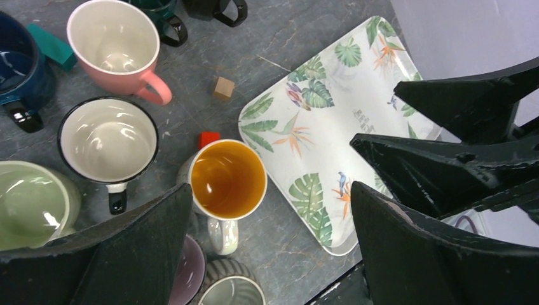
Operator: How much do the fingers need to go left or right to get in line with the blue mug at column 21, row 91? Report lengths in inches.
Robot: 9.3 inches left
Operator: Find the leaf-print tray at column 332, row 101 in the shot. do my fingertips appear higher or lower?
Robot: Lower
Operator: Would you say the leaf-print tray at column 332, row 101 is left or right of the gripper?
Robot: Right
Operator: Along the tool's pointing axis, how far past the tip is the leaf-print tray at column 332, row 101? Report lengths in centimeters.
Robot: 32.0 centimeters
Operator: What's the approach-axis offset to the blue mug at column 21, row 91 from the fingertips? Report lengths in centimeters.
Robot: 13.0 centimeters
